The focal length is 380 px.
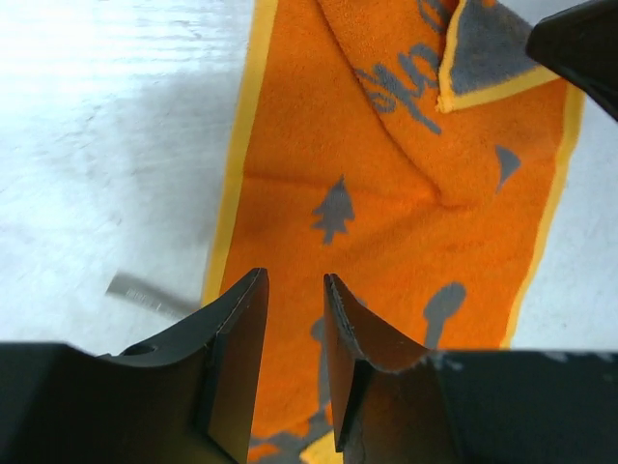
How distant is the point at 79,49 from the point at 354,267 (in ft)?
0.56

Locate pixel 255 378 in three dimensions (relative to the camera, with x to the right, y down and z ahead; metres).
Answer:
(-0.016, 0.045, 0.119)

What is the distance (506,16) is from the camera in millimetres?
198

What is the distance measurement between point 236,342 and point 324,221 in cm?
13.1

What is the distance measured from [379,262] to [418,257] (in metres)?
0.03

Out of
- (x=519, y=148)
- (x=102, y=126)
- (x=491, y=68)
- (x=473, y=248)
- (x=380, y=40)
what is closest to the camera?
(x=102, y=126)

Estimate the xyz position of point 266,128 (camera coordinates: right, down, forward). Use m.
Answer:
(-0.019, -0.052, 0.184)

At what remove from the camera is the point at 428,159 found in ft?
0.69

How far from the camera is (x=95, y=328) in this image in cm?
19.5

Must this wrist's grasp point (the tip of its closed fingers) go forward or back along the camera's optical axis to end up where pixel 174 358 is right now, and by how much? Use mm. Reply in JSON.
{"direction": "back", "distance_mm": 83}

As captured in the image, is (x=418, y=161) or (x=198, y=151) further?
(x=418, y=161)

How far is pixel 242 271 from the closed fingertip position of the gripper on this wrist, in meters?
0.07

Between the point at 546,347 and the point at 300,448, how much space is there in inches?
8.92

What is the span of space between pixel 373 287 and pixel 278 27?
0.506 ft

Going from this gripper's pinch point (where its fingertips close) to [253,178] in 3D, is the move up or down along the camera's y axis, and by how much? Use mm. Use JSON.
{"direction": "up", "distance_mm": 46}

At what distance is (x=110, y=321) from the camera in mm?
196

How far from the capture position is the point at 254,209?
0.645 feet

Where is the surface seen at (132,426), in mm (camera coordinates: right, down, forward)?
(-21, 23, 46)

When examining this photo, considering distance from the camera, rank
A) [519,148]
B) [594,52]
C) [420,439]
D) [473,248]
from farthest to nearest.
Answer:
[473,248] → [519,148] → [594,52] → [420,439]

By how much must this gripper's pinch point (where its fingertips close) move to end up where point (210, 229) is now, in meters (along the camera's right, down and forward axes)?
(-0.044, -0.021, 0.045)

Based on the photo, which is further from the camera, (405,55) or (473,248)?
(473,248)

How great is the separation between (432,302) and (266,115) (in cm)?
16.6

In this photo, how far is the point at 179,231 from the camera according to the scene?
0.622 feet

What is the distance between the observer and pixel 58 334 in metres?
0.19

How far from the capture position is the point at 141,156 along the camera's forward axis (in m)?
0.17

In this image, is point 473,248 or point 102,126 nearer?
point 102,126

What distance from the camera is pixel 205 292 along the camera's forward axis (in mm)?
206
